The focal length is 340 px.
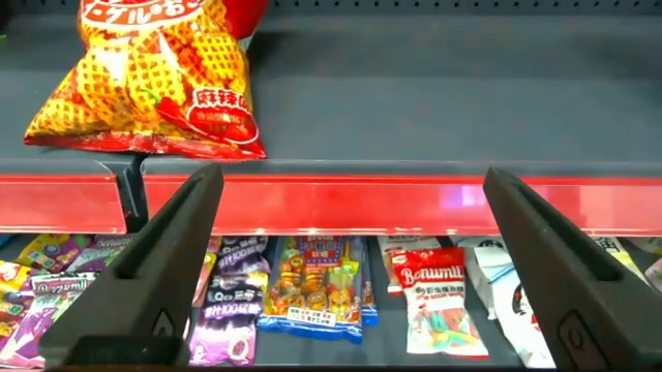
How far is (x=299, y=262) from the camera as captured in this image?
1.840 ft

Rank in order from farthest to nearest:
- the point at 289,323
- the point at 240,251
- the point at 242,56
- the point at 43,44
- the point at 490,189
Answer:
the point at 240,251 > the point at 289,323 > the point at 43,44 > the point at 242,56 > the point at 490,189

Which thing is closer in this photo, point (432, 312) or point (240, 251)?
point (432, 312)

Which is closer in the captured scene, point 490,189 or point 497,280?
point 490,189

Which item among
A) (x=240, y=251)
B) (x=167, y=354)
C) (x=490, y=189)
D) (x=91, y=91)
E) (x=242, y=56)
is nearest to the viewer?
(x=167, y=354)

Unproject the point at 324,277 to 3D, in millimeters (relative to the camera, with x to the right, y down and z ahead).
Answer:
(-11, 136, 546)

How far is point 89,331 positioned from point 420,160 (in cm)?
18.6

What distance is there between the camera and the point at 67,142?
21.3 cm

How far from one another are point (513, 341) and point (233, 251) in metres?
0.473

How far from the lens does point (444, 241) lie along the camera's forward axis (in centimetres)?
61.4

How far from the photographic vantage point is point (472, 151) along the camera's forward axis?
0.724 ft

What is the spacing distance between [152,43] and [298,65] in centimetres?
14.7

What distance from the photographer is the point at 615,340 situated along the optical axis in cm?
6.7

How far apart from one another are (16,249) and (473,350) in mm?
794

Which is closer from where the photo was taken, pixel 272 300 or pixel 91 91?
pixel 91 91

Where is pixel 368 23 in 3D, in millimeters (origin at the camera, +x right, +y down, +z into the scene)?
(43, -196, 390)

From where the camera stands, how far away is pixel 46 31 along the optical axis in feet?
1.177

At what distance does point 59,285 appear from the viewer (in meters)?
0.551

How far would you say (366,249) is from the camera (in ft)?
1.982

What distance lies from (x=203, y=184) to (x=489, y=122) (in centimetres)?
21.4

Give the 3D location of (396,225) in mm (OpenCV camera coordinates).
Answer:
(41, 21, 214)

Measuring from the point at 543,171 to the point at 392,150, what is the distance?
9.4 centimetres

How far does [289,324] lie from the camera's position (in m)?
0.496
